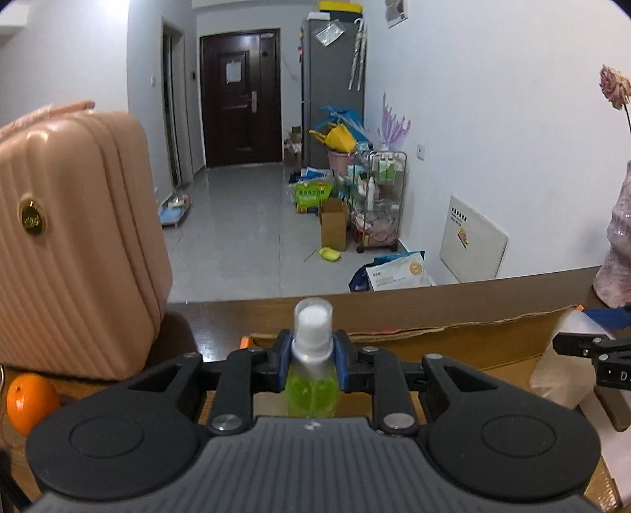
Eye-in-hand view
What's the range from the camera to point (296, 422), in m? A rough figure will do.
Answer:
Approximately 0.06 m.
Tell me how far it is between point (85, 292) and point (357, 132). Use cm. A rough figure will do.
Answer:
About 224 cm apart.
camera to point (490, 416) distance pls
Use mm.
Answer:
Point (490, 416) sits about 54 mm away.
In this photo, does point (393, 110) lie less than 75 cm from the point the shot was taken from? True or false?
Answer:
False.
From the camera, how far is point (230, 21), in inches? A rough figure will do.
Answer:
Estimated at 119 in.
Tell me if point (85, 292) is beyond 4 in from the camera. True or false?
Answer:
True.
